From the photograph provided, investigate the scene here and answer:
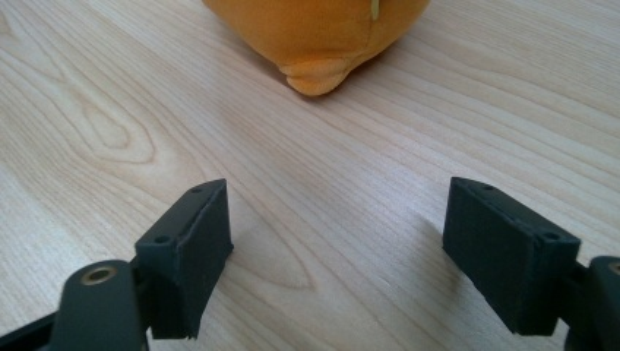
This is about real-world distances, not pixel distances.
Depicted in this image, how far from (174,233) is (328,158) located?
7.1cm

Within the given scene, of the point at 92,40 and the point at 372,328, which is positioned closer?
the point at 372,328

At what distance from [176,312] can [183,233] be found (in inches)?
0.60

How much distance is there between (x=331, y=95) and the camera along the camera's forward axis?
0.138 m

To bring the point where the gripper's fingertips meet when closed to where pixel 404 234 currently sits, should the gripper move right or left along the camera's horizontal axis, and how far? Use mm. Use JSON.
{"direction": "right", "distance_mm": 23}

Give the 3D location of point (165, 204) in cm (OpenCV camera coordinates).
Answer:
(-5.1, 1.0, 11.4)

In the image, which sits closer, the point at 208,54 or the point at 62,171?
the point at 62,171

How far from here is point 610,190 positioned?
115mm

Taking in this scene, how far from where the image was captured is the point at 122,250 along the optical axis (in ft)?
0.345

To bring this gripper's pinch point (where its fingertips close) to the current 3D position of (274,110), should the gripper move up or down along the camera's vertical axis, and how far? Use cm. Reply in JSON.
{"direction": "up", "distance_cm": 3.4}

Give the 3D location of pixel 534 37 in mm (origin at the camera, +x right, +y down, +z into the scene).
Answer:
(113, -69, 158)

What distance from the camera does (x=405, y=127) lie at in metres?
0.130

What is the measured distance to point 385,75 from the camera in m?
0.144

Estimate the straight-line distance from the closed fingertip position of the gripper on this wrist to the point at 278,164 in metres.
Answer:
0.025

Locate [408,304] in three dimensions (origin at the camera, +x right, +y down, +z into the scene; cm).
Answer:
(3.0, 3.9, 9.6)

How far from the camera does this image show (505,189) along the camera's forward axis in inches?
4.55

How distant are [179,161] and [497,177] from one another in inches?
4.75

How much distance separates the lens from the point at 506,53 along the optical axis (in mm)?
152

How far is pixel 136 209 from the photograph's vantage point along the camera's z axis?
0.369 ft

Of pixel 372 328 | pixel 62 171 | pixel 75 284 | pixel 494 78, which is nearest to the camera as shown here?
pixel 75 284

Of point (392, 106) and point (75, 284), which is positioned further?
point (392, 106)

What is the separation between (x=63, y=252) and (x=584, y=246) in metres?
0.173

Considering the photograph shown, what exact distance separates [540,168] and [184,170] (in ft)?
0.442

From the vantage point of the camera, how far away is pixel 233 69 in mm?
147

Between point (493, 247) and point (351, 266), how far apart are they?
0.044 m

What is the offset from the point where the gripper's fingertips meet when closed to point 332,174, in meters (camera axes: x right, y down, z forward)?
(0.000, -0.007, 0.007)

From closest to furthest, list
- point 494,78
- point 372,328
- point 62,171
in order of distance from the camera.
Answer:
point 372,328 < point 62,171 < point 494,78
